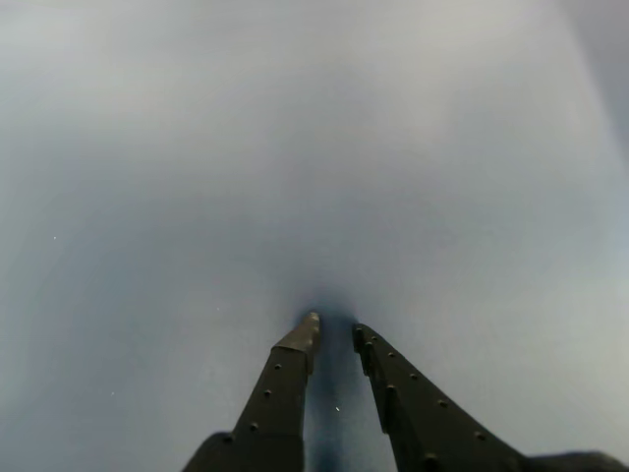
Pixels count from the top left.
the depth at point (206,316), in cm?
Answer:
~11.8 cm
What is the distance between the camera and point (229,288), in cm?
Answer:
~11.9 cm
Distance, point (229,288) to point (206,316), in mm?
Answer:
~17 mm
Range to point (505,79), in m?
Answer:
~0.124 m
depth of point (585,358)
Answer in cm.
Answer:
~11.4 cm
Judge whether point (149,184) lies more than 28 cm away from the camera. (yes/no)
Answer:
no
